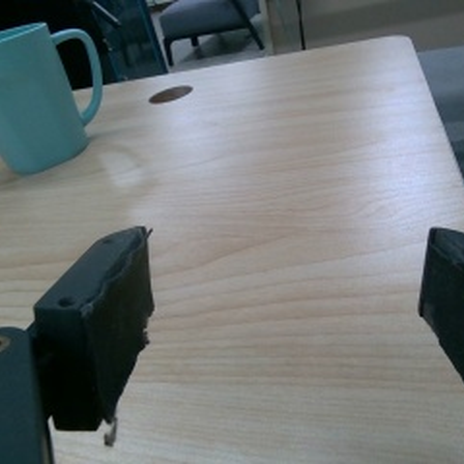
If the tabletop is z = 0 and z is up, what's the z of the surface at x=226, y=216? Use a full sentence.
Measured up from the tabletop, the surface at x=226, y=216 is at 0.0cm.
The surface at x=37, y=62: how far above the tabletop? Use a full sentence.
The surface at x=37, y=62 is 8.0cm above the tabletop.
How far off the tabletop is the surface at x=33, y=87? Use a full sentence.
The surface at x=33, y=87 is 6.4cm above the tabletop.
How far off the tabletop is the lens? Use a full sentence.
The lens's height over the tabletop is 12.8cm.
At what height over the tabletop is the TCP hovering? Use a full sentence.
The fingertips are 5.6cm off the tabletop.
